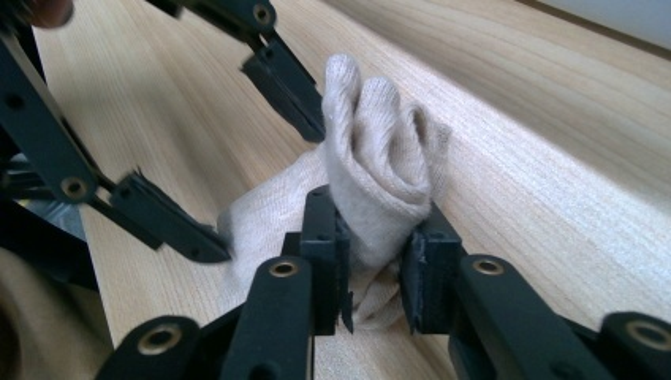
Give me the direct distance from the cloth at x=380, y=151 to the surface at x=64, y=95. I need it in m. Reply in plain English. Straight-line distance, the cloth at x=380, y=151 to the surface at x=64, y=95: 0.275 meters.
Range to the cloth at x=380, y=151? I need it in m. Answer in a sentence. Looking through the camera, the cloth at x=380, y=151 is about 0.075 meters away.
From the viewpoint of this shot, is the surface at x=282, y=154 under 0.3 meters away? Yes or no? Yes.
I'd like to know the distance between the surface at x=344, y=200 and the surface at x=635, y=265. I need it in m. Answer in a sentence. As the crow flies, the surface at x=344, y=200 to the surface at x=635, y=265 is 0.083 meters.
